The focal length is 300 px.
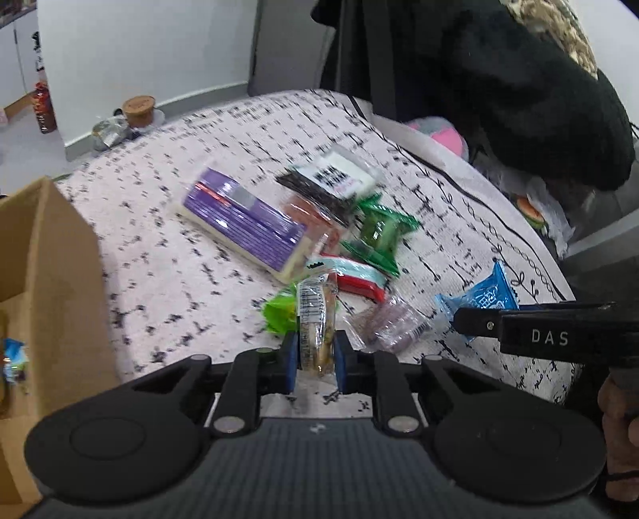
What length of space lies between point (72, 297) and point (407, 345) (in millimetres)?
222

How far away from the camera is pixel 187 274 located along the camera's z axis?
21.6 centimetres

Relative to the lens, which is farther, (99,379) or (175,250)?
(175,250)

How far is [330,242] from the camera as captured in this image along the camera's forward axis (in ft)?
0.779

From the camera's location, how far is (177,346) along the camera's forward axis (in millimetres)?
187

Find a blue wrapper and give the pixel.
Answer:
(12, 357)

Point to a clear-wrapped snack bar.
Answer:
[316, 323]

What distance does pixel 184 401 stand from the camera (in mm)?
67

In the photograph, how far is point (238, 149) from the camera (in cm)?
29.2

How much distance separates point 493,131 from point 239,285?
0.364 m

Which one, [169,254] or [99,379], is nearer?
[99,379]

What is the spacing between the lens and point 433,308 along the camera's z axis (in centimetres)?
23.6

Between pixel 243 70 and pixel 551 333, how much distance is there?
151.3 cm

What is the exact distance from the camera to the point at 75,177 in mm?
242

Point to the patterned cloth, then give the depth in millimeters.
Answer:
(160, 256), 220 millimeters

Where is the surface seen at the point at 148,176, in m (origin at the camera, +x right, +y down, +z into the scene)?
(-0.173, -0.093, 0.261)

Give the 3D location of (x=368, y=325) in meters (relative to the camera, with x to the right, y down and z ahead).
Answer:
(0.036, 0.042, 0.207)

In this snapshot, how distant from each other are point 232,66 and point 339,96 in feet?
3.533

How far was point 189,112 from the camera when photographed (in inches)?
45.02

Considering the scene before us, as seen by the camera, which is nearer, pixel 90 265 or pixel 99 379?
pixel 99 379
